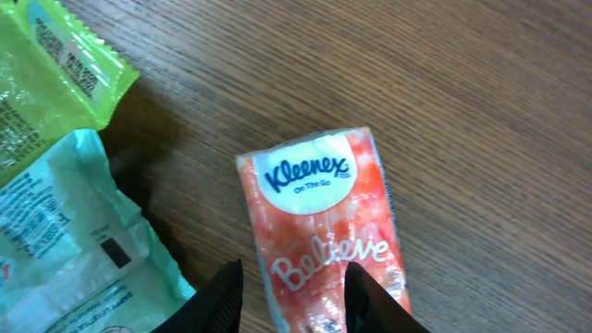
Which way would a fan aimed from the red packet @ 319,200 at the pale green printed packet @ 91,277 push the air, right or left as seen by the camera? left
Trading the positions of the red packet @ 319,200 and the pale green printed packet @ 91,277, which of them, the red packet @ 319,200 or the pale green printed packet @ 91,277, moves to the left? the red packet
